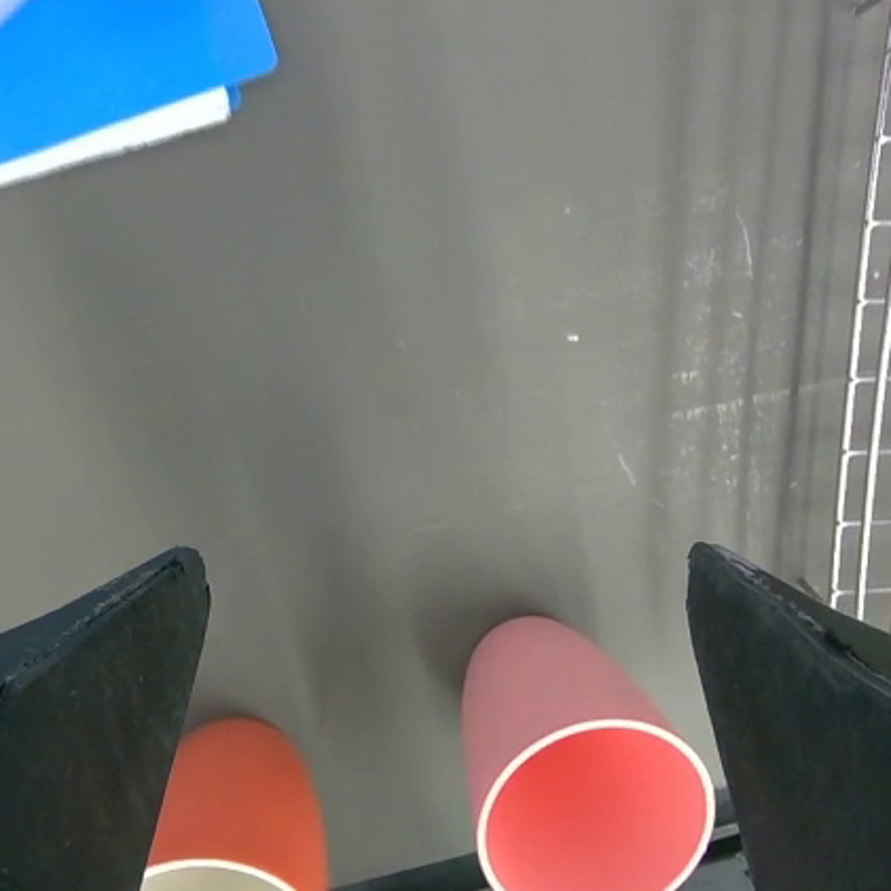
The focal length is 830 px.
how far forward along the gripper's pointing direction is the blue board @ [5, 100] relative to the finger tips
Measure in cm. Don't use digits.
Nineteen centimetres.

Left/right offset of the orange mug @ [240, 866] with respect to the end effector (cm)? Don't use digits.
Left six centimetres.

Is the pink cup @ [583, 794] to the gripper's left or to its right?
Right.

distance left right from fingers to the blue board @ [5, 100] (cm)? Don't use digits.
Left fifteen centimetres.

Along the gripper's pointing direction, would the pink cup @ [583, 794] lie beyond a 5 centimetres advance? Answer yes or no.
No.

